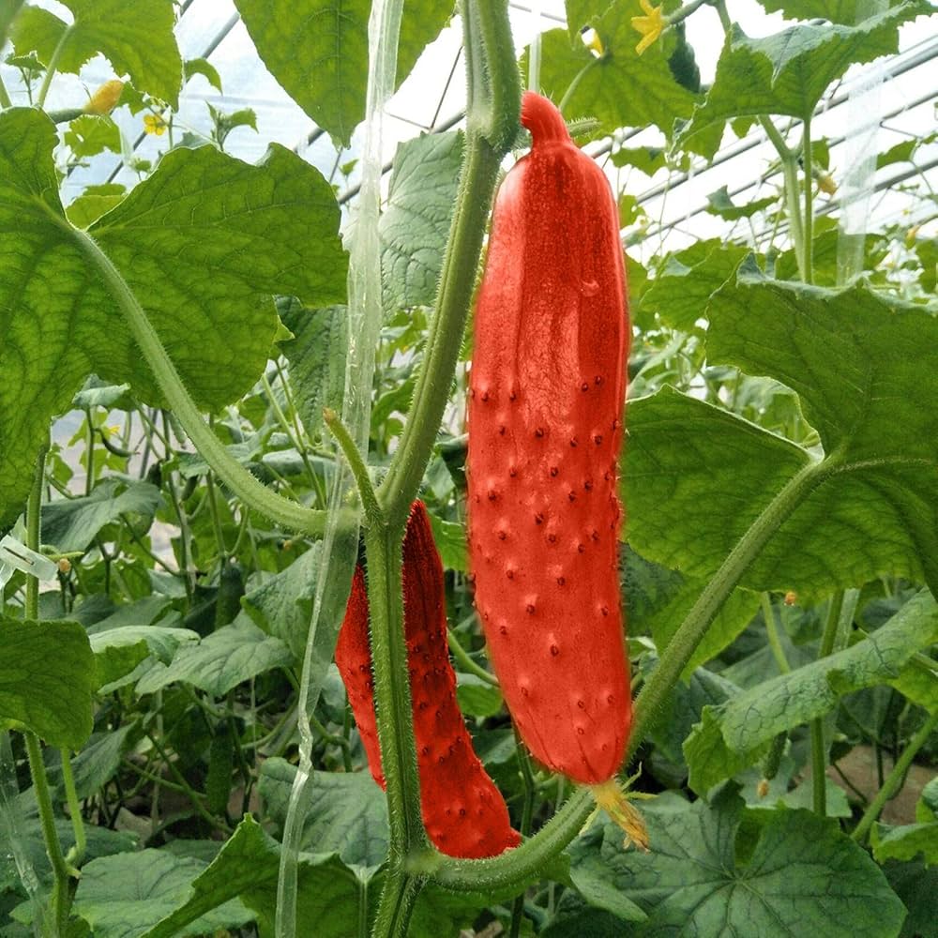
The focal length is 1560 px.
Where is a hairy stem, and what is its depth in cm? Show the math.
Pixel: (643, 706)
Edge pixels: (471, 890), (824, 462)
Span in pixels = √((824 − 471)² + (890 − 462)²) = 555 px
Actual span ≈ 16.6 cm
Distance = focal length × actual span / span in pixels = 1560 × 16.6 / 555 = 46.7 cm
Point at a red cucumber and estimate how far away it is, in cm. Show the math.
Pixel: (552, 453)
Edge pixels: (537, 97), (561, 772)
Span in pixels = √((561 − 537)² + (772 − 97)²) = 675 px
Actual span ≈ 18.2 cm
Distance = focal length × actual span / span in pixels = 1560 × 18.2 / 675 = 42.1 cm
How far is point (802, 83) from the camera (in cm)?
66.9
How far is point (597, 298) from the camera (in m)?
0.424
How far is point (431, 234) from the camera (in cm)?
50.0
